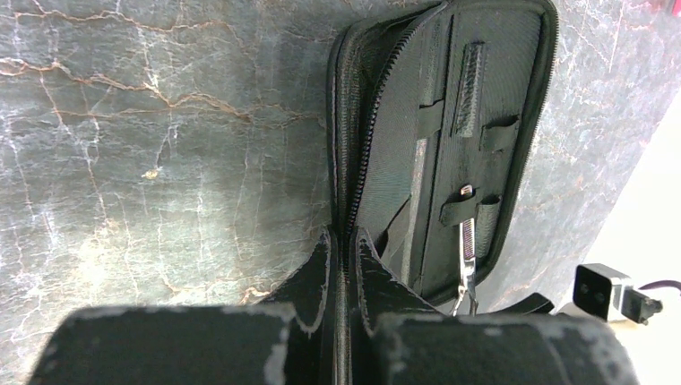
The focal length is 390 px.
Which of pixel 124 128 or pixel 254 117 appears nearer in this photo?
pixel 124 128

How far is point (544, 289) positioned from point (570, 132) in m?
0.282

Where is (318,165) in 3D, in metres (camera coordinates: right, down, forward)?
(-0.010, -0.013, 0.187)

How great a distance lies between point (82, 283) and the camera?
0.140m

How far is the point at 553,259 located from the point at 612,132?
182 mm

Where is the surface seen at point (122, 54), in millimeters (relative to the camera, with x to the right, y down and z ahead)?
(-67, -42, 119)

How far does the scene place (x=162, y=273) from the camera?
6.23 inches

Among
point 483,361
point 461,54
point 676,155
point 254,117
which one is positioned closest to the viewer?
point 483,361

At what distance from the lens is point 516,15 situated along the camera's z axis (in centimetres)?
22.0

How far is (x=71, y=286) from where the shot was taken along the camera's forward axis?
137 millimetres

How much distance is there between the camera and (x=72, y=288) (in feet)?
0.453

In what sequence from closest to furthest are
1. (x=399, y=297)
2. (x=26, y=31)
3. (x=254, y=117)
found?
(x=399, y=297)
(x=26, y=31)
(x=254, y=117)

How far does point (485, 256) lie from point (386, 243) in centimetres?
15.9

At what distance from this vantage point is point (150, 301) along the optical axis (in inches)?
6.27

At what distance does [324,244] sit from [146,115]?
74 mm

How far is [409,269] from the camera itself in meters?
0.247

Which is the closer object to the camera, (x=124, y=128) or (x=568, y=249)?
(x=124, y=128)

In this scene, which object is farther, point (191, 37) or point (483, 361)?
point (191, 37)

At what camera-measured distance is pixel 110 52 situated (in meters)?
0.117

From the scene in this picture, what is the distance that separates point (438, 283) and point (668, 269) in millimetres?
569

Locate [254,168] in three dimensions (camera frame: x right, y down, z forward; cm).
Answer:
(-3.6, -1.0, 16.5)

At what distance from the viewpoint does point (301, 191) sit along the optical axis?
187mm

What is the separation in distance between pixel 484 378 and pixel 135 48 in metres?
0.132
